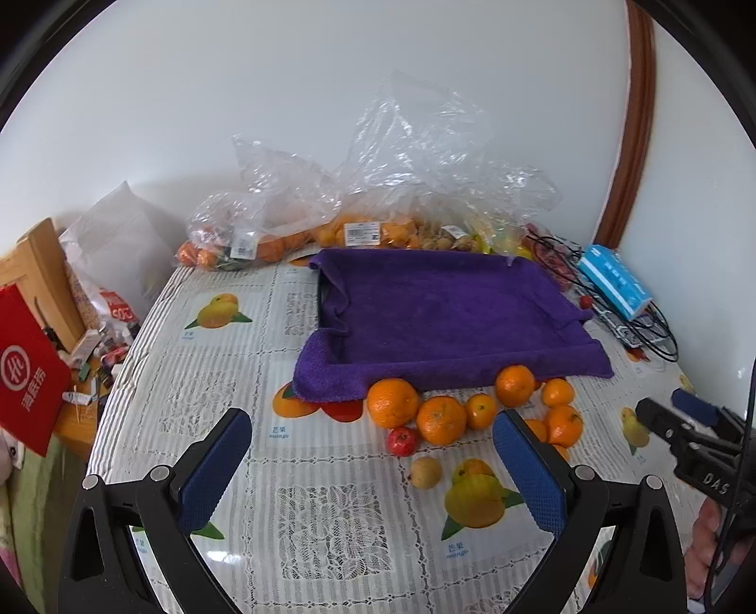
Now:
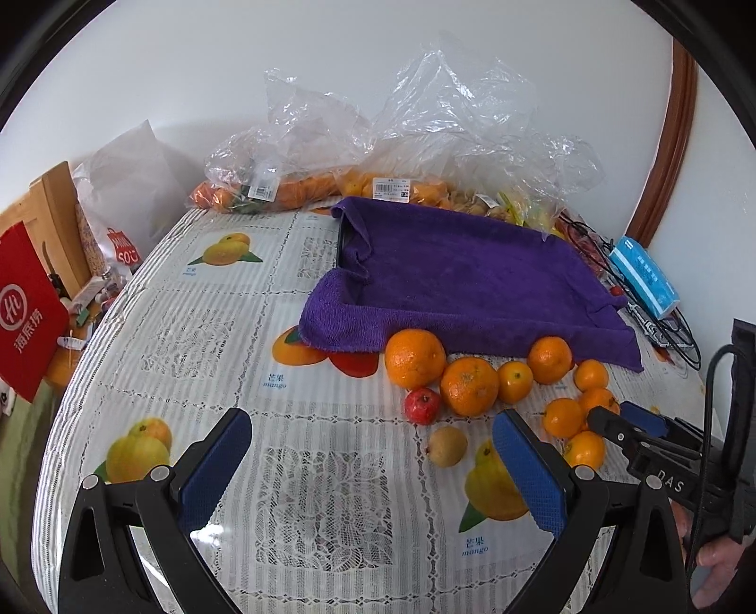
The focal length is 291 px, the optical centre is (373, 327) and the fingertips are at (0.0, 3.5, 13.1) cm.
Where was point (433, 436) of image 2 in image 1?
[413, 465]
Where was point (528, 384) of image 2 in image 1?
[492, 413]
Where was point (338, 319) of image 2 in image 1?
[325, 377]
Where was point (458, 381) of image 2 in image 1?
[429, 419]
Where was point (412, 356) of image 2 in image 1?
[389, 403]
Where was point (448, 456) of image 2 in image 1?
[426, 481]
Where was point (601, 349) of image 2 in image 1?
[568, 365]
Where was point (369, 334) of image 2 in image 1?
[352, 386]
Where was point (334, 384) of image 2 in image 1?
[328, 430]
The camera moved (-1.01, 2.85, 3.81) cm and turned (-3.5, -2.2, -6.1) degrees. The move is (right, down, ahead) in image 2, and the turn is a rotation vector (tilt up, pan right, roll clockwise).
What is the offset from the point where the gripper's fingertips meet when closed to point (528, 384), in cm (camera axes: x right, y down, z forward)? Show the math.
Match in image 1: (492, 413)
Lens distortion: too large to triangulate
Estimated depth ≈ 18.4 cm
Right of the camera ≈ 11.1 cm
Down from the camera ≈ 4.1 cm
Offset = (right, down, depth) - fingertips = (11.1, 4.1, 18.4) - (0.0, 3.5, 13.1) = (11.1, 0.6, 5.3) cm
Between the fingers? no
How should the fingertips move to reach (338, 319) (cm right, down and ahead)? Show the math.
Match in image 1: (325, 377)
Lens distortion: small
With the camera's turn undone = (325, 377) rotated by (3.5, 2.2, 6.1) degrees = (333, 354)
Disparity in y = 354 - 319 = 35 px
Pixels from centre = 354 - 327 = 27 px
Depth = (focal length × move down - pixels from centre × move ahead) / disparity = (291 × 2.85 - 27 × 3.81) / 35 = (829.35 - 102.87) / 35 = 726.48 / 35 = 20.8 cm
Right of the camera = (x - centre x) × depth / focal length = (338 - 373) × 20.8 / 291 = -2.5 cm
Down from the camera = (y - centre y) × depth / focal length = (319 - 327) × 20.8 / 291 = -0.6 cm
Offset = (right, down, depth) - fingertips = (-2.5, -0.6, 20.8) - (0.0, 3.5, 13.1) = (-2.5, -4.1, 7.7) cm
Between the fingers? no
